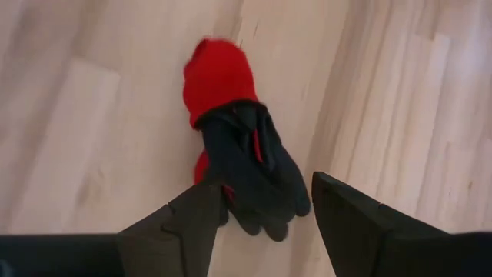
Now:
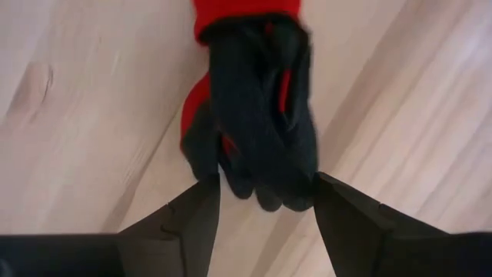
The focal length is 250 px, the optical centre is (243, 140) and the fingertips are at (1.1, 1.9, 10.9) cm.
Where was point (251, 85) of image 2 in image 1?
[234, 148]
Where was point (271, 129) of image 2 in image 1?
[257, 174]
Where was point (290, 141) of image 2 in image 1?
[276, 182]
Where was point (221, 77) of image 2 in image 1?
[213, 148]
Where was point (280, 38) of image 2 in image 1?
[244, 114]
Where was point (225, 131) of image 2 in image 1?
[224, 183]
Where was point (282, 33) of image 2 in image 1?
[244, 111]
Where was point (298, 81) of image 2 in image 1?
[264, 136]
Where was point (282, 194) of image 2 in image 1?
[281, 213]
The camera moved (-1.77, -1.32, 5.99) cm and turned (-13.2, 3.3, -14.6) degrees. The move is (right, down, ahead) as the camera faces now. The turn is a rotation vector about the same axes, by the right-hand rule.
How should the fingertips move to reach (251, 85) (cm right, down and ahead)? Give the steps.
Same point in image 1: (234, 148)
Lens distortion: small
Corrected for the turn = (234, 148) rotated by (13.2, -3.3, 14.6) degrees = (225, 86)
Shift in x = 225 - 251 = -26 px
Pixels from centre = 225 - 243 = -18 px
Depth = (focal length * move right - pixels from centre * move ahead) / shift = (250 * (-1.77) - (-18) * 5.99) / (-26) = (-442.5 - (-107.82)) / (-26) = -334.68 / (-26) = 12.9 cm
Right of the camera = (x - centre x) * depth / focal length = (251 - 243) * 12.9 / 250 = 0.4 cm
Down from the camera = (y - centre y) * depth / focal length = (85 - 140) * 12.9 / 250 = -2.8 cm
From the fingertips = (right, down, depth) - fingertips = (0.4, -2.8, 12.9) - (1.1, 1.9, 10.9) = (-0.7, -4.7, 2.0) cm
Would closing now pinch that exact spot? no
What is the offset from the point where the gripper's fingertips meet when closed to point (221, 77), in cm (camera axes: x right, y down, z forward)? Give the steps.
Same point in image 1: (213, 148)
Lens distortion: small
Corrected for the turn = (213, 148) rotated by (13.2, -3.3, 14.6) degrees = (204, 80)
Shift in x = 204 - 221 = -17 px
Pixels from centre = 204 - 243 = -39 px
Depth = (focal length * move right - pixels from centre * move ahead) / shift = (250 * (-1.77) - (-39) * 5.99) / (-17) = (-442.5 - (-233.61)) / (-17) = -208.89 / (-17) = 12.3 cm
Right of the camera = (x - centre x) * depth / focal length = (221 - 243) * 12.3 / 250 = -1.1 cm
Down from the camera = (y - centre y) * depth / focal length = (77 - 140) * 12.3 / 250 = -3.1 cm
From the fingertips = (right, down, depth) - fingertips = (-1.1, -3.1, 12.3) - (1.1, 1.9, 10.9) = (-2.2, -5.0, 1.4) cm
Would closing now pinch that exact spot? no
